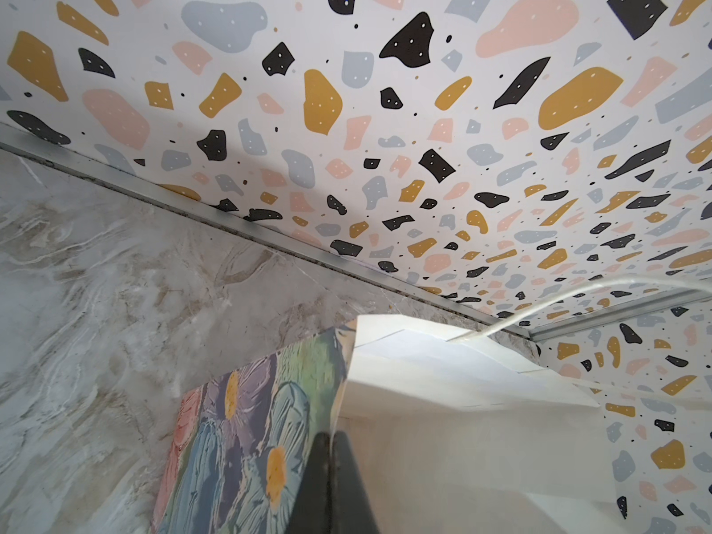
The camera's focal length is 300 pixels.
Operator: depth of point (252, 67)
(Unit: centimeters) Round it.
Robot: 26 centimetres
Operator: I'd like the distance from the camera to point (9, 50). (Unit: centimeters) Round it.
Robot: 23 centimetres
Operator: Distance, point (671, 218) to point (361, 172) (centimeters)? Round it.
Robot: 48 centimetres
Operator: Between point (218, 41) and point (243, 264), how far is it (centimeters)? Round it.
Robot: 22 centimetres
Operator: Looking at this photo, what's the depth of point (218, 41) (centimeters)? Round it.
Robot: 24 centimetres
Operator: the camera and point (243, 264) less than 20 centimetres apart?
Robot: no
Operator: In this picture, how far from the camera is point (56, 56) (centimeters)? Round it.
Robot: 24 centimetres
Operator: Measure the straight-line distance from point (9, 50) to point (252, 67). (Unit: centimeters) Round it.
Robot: 20 centimetres
